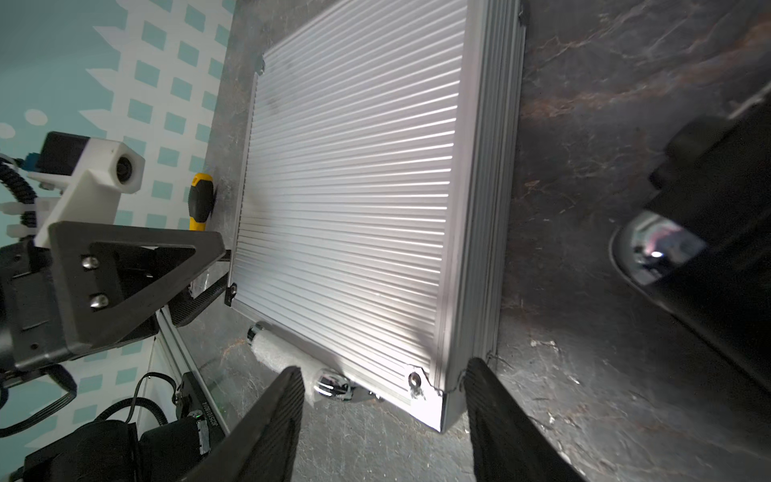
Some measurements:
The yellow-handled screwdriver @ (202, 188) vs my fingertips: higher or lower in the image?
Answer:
The yellow-handled screwdriver @ (202, 188) is higher in the image.
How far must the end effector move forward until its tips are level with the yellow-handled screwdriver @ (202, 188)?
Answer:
The yellow-handled screwdriver @ (202, 188): 33 cm.
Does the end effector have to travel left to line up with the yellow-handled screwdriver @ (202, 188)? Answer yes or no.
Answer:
Yes
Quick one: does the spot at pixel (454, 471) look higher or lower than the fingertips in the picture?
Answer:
The spot at pixel (454, 471) is lower in the picture.
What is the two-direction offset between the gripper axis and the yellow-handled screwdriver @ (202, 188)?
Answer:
Go 27 cm to the left and 4 cm down.
